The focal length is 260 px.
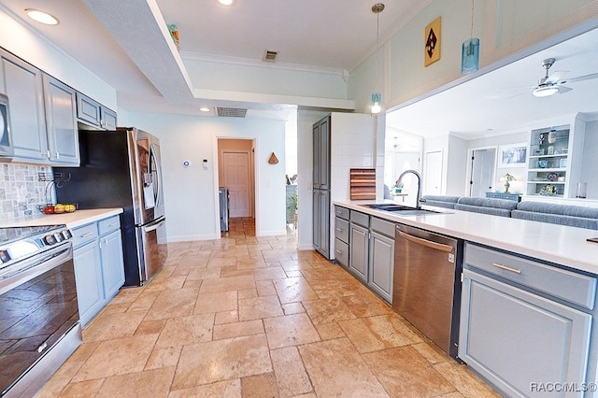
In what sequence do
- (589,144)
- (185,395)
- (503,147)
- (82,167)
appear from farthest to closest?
(503,147) → (589,144) → (82,167) → (185,395)

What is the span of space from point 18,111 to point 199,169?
3.07 metres

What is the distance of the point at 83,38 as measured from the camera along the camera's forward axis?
2.29 meters

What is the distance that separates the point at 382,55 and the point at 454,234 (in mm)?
2443

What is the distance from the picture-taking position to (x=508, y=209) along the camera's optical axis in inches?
133

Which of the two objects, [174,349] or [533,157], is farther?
[533,157]

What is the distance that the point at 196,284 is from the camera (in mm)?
2961

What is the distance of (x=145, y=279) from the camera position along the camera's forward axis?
294 cm

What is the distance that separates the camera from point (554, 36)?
1456 mm

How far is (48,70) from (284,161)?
12.1ft

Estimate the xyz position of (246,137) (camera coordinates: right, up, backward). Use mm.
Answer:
(-1069, 1239, -5164)

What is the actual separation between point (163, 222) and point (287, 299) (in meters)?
2.06

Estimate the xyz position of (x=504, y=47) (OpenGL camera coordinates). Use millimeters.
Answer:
(1371, 1015, -1704)

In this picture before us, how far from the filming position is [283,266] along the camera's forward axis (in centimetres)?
352

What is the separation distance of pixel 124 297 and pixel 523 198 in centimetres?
815

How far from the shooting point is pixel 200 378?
1.57 metres

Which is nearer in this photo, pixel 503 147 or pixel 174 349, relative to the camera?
pixel 174 349

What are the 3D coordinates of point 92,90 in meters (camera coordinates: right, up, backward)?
(-2.44, 1.29, -3.02)

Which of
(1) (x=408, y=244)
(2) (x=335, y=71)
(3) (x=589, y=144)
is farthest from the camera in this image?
(3) (x=589, y=144)

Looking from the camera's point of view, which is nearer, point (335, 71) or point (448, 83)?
point (448, 83)

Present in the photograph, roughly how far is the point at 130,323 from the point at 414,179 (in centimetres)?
913

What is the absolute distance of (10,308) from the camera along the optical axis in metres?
1.34

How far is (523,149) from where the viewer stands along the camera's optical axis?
263 inches
